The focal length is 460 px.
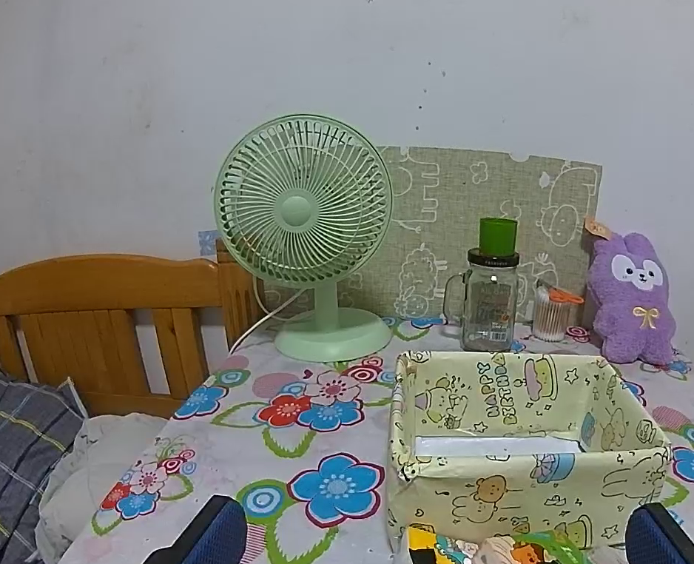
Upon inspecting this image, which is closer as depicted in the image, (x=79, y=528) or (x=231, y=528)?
(x=231, y=528)

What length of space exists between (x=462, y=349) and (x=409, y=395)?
0.902ft

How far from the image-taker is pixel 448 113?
2.208 feet

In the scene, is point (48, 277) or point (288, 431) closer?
point (288, 431)

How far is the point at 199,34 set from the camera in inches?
27.64

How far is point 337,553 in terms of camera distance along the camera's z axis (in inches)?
11.50

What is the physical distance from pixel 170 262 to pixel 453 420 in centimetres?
60.6

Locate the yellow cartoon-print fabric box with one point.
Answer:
(527,445)

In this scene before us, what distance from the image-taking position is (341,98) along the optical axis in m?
0.70

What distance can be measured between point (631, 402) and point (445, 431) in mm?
174

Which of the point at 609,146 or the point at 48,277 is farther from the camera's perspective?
the point at 48,277

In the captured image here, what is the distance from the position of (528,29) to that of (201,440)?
2.391 feet

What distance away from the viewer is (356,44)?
2.191ft

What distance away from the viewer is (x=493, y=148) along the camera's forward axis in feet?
2.21

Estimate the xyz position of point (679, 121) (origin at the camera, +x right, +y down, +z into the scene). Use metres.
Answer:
(0.531, -0.306, 0.586)

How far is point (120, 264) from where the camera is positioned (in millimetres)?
811

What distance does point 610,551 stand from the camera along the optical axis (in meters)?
0.26

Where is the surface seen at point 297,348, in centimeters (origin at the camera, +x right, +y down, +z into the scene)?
(-7.0, 9.2, 63.4)
